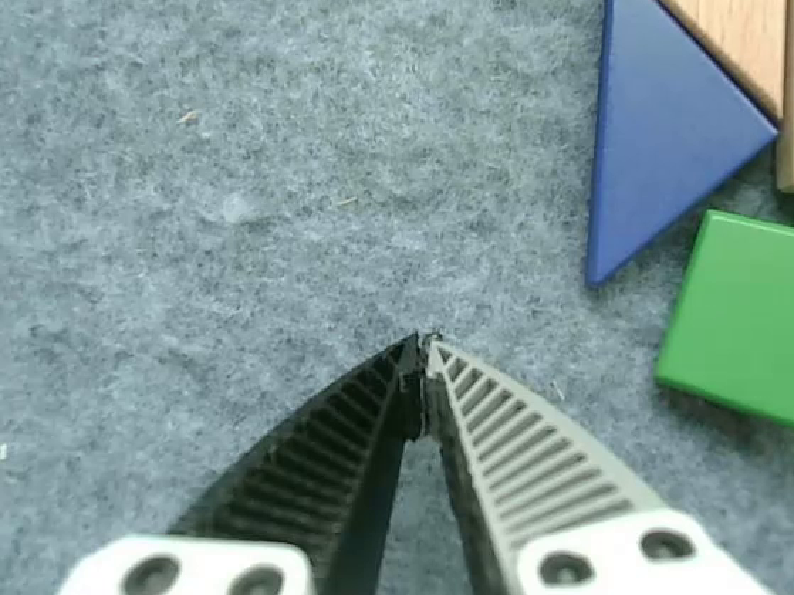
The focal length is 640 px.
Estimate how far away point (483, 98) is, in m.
0.136
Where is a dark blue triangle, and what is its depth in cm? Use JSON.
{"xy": [652, 145], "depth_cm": 12.4}
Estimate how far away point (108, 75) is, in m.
0.145
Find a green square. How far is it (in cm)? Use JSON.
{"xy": [781, 324], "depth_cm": 11.5}
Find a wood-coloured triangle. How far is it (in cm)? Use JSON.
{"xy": [737, 4], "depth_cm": 12.4}
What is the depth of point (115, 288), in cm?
14.1
